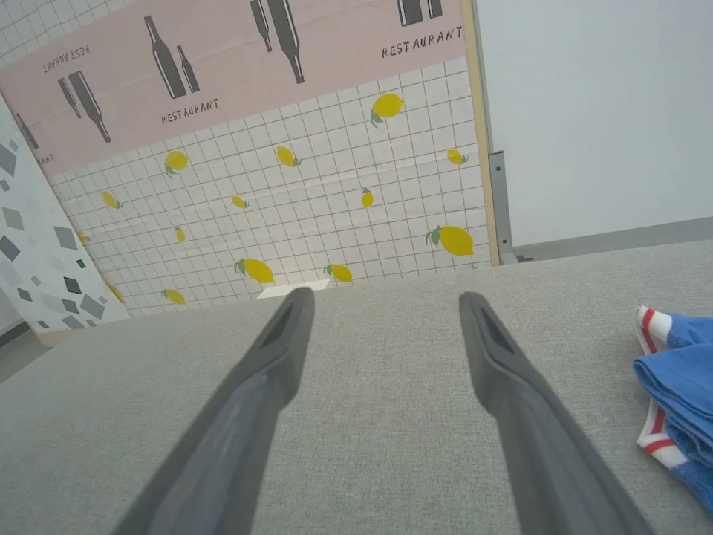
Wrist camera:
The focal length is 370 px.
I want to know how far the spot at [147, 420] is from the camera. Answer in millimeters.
approx. 338 mm

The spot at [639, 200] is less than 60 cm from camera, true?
no

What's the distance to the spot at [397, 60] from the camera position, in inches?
approx. 31.4 in

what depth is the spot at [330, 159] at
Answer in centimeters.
approx. 92.8 cm

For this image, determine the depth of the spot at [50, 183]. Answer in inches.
approx. 45.3 in

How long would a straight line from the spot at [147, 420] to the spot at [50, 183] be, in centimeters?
approx. 118.4 cm

